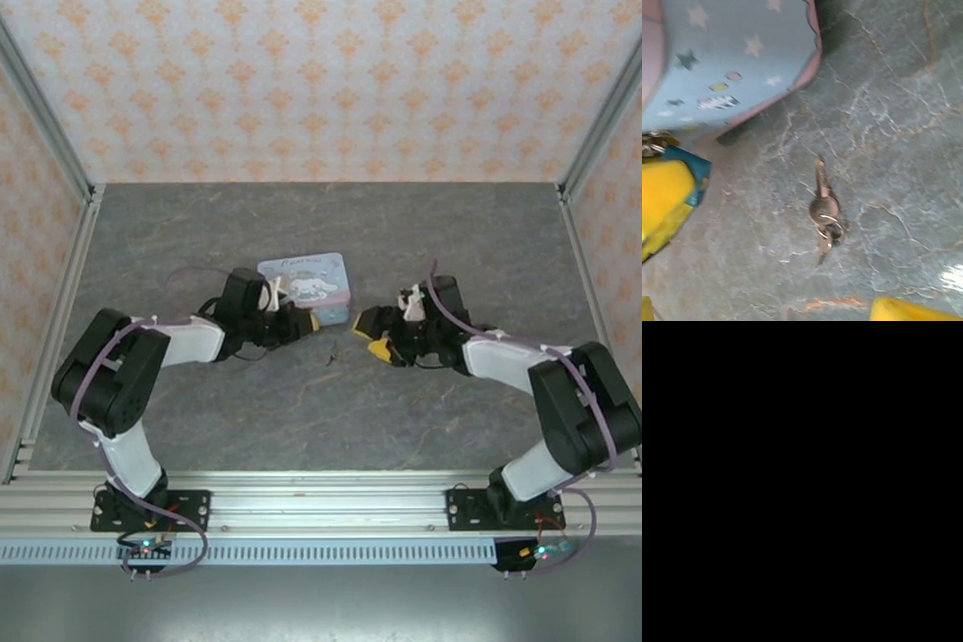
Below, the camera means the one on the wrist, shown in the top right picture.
[request] How much left-right adjustment before the fingers are lined up with the key at (824, 210)?
A) left 31 mm
B) right 31 mm
[reply] B
[request] Determine the left-right offset of the padlock at (688, 164) from the fingertips.
A) left 36 mm
B) right 36 mm
[reply] A
[request] From the fingertips, how far forward (along the gripper axis) is the key at (824, 210)?
A) 79 mm
B) 158 mm
[reply] A
[request] What is the distance between the camera and the padlock at (688, 164)?
A) 667 mm
B) 170 mm
C) 337 mm
[reply] B
[request] For the padlock at (688, 164), give the up-or-down offset from the gripper's boresight in the wrist image.
[reply] up 6 mm
